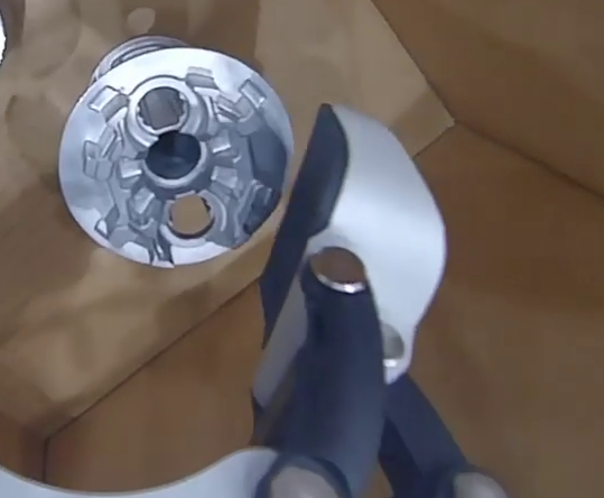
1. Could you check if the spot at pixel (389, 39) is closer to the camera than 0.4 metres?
yes
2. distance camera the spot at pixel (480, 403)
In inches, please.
6.2
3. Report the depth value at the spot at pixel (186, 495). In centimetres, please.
6.7
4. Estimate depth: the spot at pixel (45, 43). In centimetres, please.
15.2
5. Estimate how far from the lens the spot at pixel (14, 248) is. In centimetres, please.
18.9
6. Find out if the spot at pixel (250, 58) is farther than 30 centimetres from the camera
no
